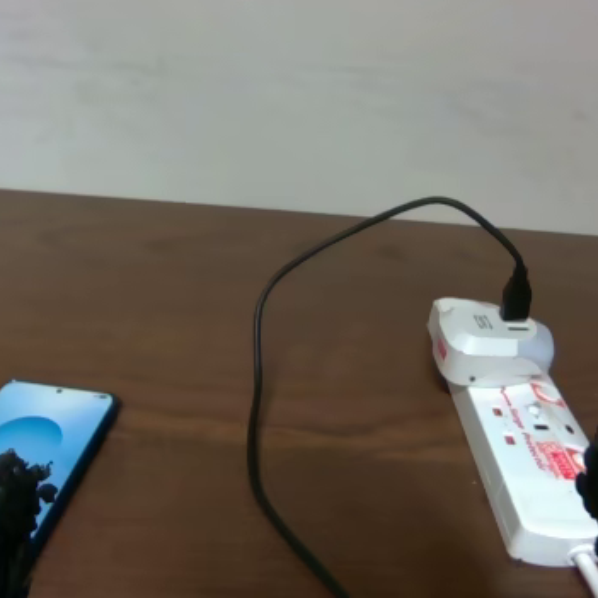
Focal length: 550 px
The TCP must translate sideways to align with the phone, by 5.7 inches to the left.
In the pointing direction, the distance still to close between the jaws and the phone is 7.2 inches.
